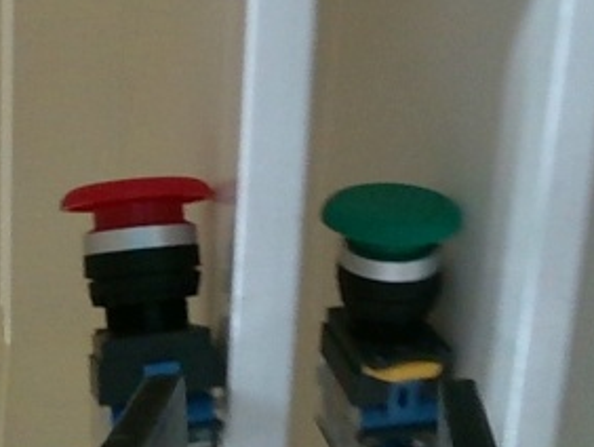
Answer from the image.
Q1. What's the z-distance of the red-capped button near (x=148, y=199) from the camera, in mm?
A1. about 198 mm

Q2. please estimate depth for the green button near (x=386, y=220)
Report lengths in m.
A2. about 0.217 m

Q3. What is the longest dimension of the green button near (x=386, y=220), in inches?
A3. about 1.4 in

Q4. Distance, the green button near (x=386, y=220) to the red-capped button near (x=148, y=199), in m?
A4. about 0.062 m

